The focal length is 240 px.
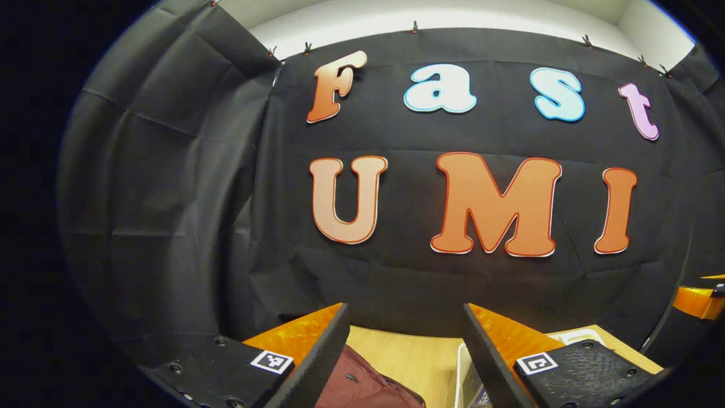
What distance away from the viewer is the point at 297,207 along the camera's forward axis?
0.938 m

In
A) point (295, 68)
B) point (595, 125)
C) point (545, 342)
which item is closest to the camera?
point (545, 342)

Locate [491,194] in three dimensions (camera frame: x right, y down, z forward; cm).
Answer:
(37.0, -3.1, 60.0)

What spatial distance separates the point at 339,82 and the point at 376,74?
0.174 metres

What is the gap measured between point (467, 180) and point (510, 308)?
0.516m

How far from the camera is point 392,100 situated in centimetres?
74.1

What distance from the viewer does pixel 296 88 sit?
0.985 m

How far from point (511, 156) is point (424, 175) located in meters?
0.280

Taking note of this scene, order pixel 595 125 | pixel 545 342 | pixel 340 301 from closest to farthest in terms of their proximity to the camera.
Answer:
1. pixel 545 342
2. pixel 595 125
3. pixel 340 301

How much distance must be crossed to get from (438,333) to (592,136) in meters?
0.963

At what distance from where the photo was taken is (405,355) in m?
0.612

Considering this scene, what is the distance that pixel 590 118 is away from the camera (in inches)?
17.54

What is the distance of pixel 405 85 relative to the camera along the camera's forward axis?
2.352ft

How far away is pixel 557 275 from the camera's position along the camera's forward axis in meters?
0.522

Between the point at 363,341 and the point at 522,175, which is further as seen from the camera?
the point at 363,341

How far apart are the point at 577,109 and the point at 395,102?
0.649 metres

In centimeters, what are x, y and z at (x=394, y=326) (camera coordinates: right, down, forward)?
(9.8, 51.9, 75.8)

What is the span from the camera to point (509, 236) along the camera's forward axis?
584 millimetres

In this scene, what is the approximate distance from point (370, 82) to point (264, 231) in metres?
0.799

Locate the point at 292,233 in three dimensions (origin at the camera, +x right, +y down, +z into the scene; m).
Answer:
(-0.298, 0.141, 0.955)

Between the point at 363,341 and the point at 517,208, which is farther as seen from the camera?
the point at 363,341

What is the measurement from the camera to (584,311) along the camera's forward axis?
0.467m

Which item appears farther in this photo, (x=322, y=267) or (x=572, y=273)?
(x=322, y=267)
